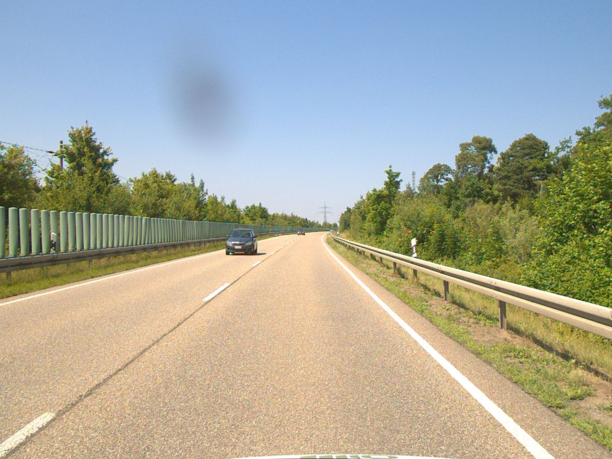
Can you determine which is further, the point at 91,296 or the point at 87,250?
the point at 87,250

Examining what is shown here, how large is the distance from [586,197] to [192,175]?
4907 centimetres

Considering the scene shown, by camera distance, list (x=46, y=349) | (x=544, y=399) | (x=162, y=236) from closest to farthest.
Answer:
(x=544, y=399) → (x=46, y=349) → (x=162, y=236)

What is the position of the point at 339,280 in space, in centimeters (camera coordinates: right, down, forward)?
(101, 148, 1893)

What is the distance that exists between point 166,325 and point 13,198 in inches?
658

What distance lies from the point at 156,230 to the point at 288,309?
2069 centimetres

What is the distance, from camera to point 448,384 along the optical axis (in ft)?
20.6

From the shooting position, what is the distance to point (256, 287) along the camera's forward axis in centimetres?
1600

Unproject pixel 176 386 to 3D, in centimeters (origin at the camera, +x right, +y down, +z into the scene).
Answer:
(-127, 147, 609)

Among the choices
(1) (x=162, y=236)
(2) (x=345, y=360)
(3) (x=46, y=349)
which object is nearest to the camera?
(2) (x=345, y=360)

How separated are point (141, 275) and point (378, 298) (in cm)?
927

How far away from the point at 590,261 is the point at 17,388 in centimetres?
1068

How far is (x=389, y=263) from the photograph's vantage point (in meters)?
25.9

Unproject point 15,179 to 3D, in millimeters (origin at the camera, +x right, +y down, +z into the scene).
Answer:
(-11469, -1877, 24588)

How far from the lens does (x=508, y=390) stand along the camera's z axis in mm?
6071

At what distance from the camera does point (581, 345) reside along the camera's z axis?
30.4 ft

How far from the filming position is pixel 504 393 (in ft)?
19.6

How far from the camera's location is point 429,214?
37.4 meters

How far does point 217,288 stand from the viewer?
15.7 meters

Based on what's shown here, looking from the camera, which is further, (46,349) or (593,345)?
(593,345)

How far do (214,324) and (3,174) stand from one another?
56.4 ft

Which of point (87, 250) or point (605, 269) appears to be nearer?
point (605, 269)

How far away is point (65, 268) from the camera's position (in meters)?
19.5
